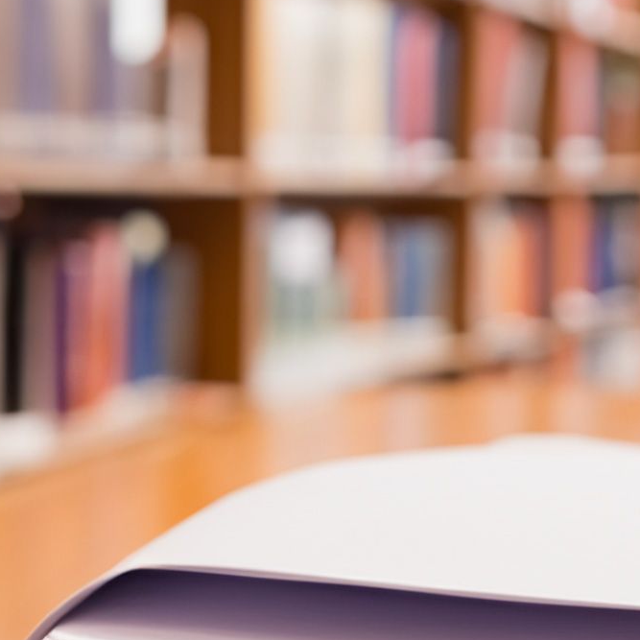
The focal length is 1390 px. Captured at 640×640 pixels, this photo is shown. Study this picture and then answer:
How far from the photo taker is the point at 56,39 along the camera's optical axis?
5.87 feet

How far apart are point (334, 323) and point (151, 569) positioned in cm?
230

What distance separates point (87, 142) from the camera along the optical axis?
188 centimetres

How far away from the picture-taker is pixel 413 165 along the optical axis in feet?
9.04

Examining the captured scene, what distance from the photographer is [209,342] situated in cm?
222

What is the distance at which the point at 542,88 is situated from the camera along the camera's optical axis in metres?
3.41

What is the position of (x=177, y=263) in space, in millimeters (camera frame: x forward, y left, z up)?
(2192, 224, 89)

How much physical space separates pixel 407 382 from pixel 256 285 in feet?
2.02

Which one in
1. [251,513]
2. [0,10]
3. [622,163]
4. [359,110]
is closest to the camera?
[251,513]

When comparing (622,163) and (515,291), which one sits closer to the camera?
(515,291)

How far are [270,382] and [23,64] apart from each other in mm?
735

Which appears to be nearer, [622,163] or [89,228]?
[89,228]

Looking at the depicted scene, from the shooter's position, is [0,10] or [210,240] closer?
[0,10]

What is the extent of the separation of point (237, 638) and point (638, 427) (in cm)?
63

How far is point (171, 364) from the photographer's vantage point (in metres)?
2.20

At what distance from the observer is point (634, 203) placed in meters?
4.16

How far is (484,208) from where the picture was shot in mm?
3035

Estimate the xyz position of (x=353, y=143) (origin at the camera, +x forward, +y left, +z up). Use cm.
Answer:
(255, -6, 32)

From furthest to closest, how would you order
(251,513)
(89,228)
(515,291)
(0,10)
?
(515,291)
(89,228)
(0,10)
(251,513)

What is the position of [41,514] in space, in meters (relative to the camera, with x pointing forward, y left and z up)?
(0.68, 0.14, -0.10)

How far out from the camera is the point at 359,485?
16.1 inches

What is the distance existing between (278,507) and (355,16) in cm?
225

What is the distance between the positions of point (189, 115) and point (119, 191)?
0.18 meters
